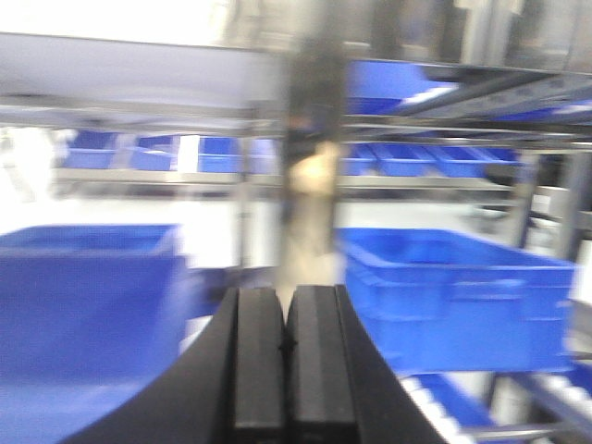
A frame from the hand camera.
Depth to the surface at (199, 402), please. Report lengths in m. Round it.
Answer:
The camera is 0.07 m from the surface at (199, 402).
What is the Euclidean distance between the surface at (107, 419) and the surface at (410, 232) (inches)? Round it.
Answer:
Roughly 39 in.
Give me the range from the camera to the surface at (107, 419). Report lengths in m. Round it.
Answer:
I'd estimate 0.06 m.
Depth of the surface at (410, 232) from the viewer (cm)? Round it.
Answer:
Estimated at 102 cm.
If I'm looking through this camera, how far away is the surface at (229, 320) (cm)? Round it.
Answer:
Approximately 10 cm.
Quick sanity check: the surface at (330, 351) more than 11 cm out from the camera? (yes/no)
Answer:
No.
